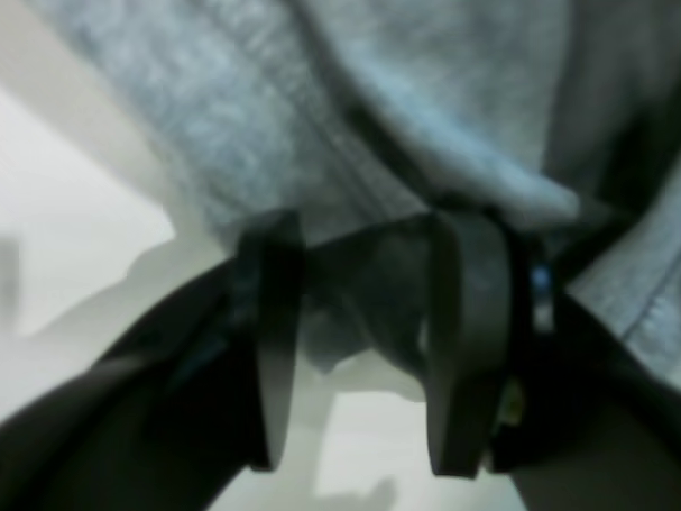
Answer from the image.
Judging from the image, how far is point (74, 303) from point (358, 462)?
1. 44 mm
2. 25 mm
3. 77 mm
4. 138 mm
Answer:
3.
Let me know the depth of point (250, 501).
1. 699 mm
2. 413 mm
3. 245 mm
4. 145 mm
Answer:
4.
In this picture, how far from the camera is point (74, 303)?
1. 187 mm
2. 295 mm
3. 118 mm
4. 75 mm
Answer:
3.
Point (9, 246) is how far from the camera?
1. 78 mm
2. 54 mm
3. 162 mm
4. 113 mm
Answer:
4.
